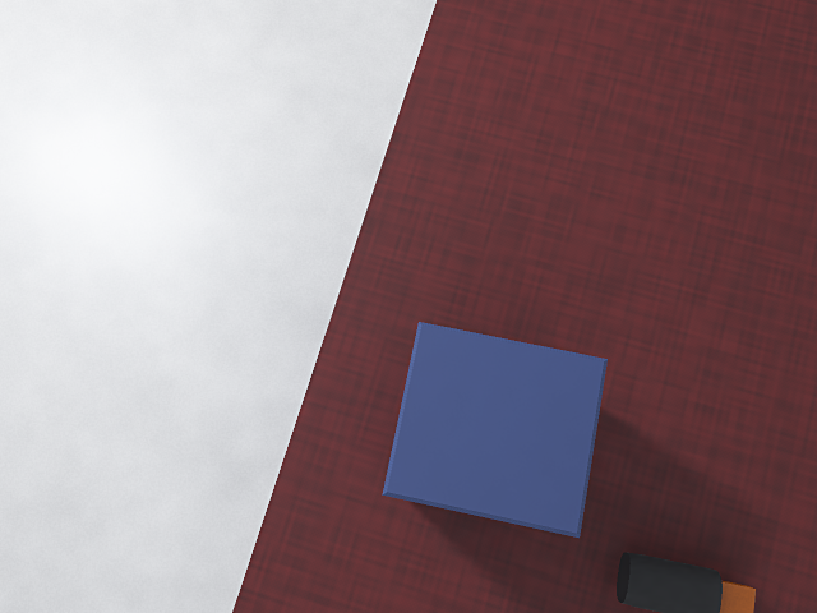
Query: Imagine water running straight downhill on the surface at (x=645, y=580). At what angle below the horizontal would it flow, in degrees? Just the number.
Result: 3
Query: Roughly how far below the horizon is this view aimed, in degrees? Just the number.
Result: 78
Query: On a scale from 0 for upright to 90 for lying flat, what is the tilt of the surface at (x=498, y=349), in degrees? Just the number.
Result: 90
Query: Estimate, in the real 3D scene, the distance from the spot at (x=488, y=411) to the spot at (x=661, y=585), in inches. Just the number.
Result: 4.2
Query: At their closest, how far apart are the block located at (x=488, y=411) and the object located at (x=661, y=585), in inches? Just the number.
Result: 1.2
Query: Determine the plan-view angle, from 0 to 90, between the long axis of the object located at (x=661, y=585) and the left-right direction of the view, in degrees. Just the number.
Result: 11
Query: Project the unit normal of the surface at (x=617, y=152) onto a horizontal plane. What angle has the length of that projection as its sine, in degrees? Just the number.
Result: 0
